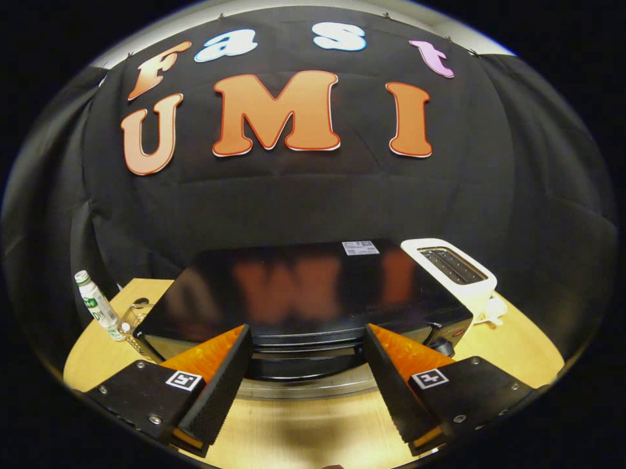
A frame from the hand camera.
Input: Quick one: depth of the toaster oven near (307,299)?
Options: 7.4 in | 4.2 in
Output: 7.4 in
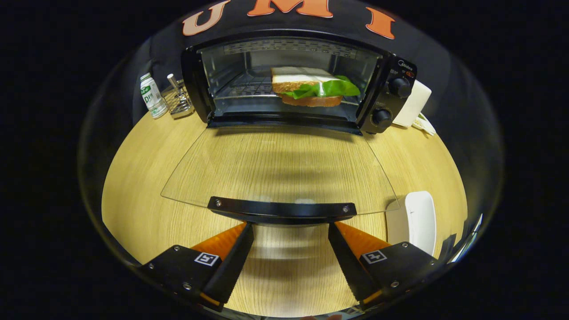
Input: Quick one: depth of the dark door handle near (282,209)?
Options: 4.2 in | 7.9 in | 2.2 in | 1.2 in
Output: 4.2 in
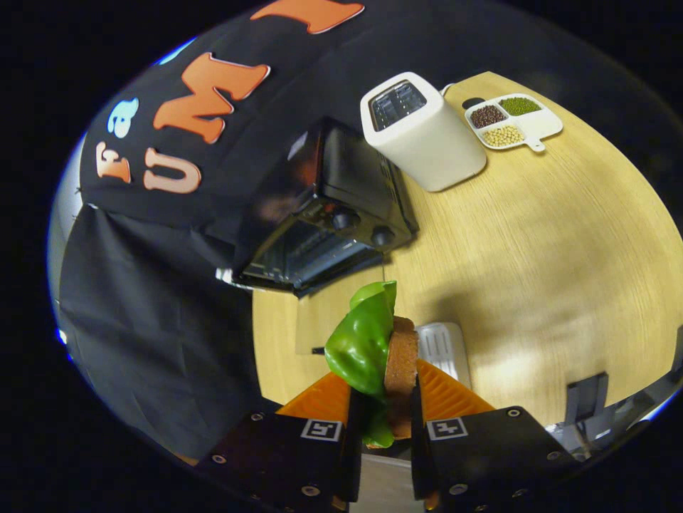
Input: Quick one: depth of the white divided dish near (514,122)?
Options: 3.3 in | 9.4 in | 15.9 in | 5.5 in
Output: 9.4 in
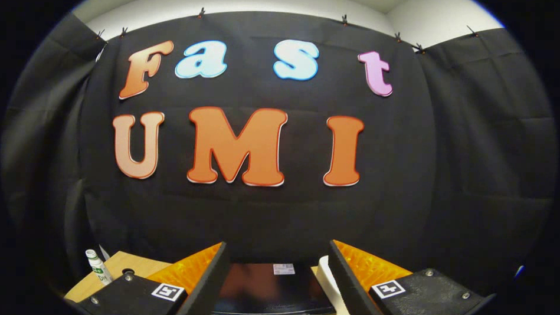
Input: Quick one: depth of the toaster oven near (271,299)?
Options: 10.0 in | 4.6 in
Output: 10.0 in
